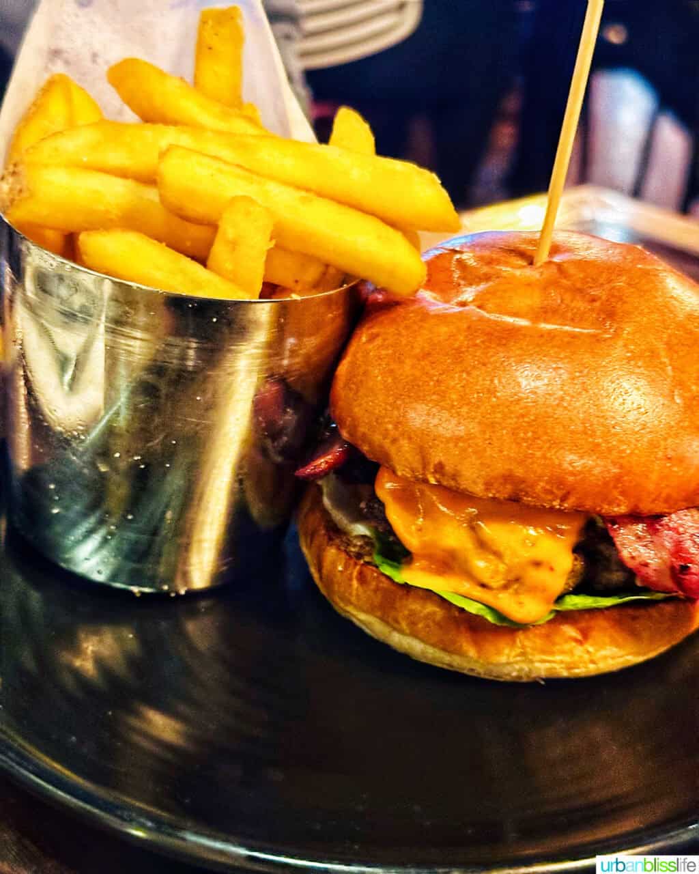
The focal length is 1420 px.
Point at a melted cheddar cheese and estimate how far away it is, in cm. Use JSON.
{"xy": [482, 546], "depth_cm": 35.4}
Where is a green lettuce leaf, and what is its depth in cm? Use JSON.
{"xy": [493, 614], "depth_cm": 35.5}
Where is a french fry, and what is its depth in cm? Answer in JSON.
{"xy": [268, 160], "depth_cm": 33.0}
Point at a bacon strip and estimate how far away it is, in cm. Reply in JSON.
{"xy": [326, 457], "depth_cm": 36.8}
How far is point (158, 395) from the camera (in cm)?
33.8
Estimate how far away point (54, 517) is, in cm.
36.5
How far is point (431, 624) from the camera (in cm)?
35.9
